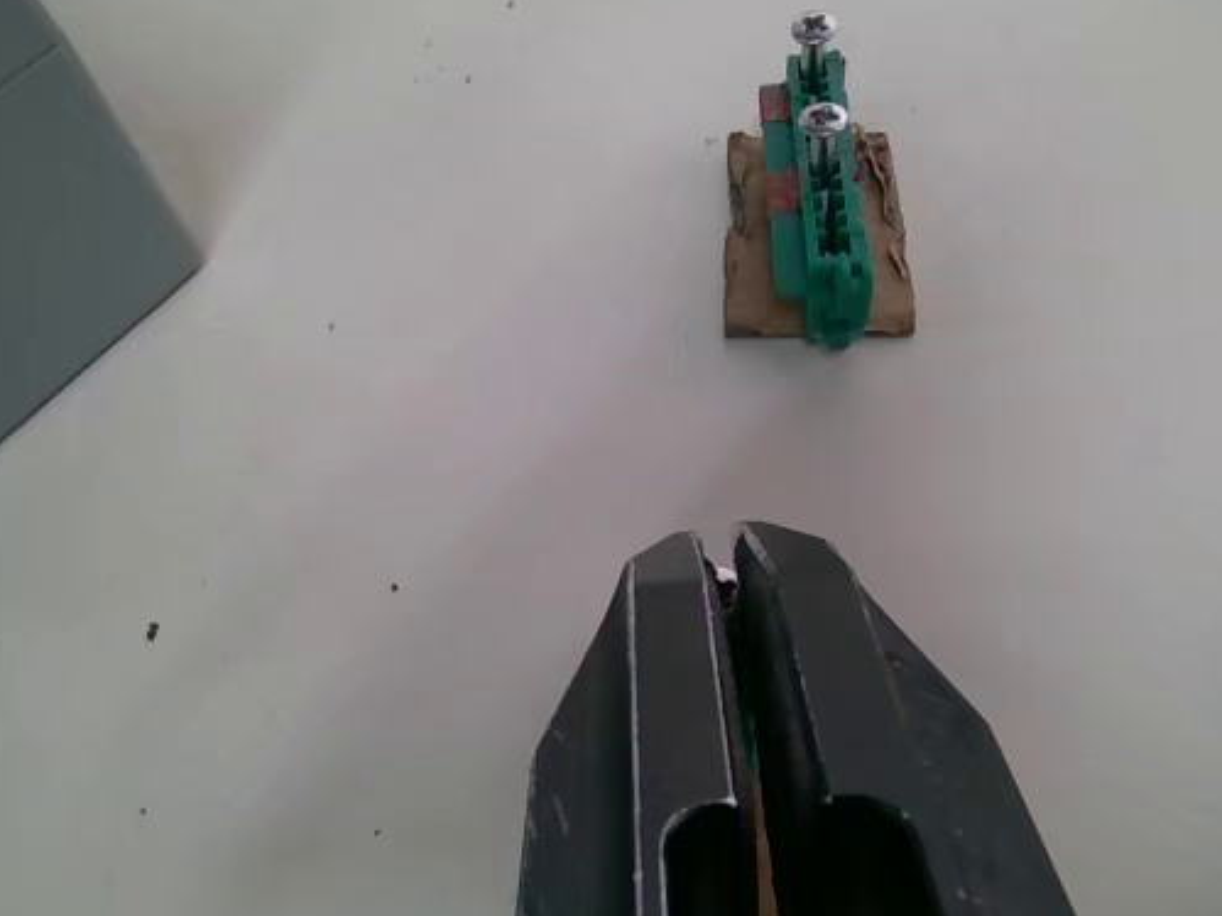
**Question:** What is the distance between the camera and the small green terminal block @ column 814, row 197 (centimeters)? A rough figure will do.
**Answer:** The depth is 13 centimeters.

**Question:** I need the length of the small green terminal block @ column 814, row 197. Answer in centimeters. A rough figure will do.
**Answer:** 4 centimeters, roughly.

